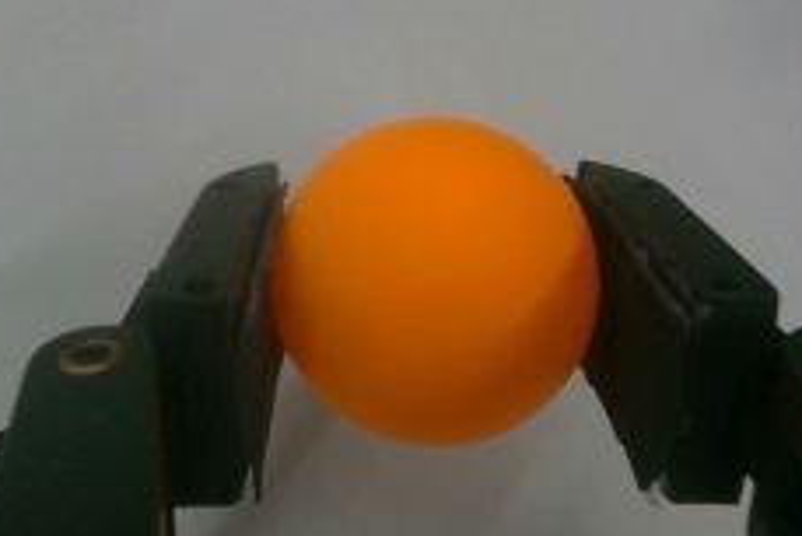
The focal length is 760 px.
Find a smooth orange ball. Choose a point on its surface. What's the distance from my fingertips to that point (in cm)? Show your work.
Where the fingertips would meet: at (419, 229), depth ≈ 11.4 cm
Smooth orange ball: at (432, 264), depth ≈ 6.8 cm
Forward = object depth - fingertip depth = 6.8 - 11.4 = -4.6 cm
Right of the fingertips ≈ -0.3 cm
Down from the fingertips ≈ 0.0 cm
Straight-line distance = √(forward² + right² + down²) = √((-4.6)² + (-0.3)² + 0.0²) = 4.6 cm
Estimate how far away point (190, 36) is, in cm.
16.7
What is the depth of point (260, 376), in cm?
8.0
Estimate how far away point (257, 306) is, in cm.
7.8
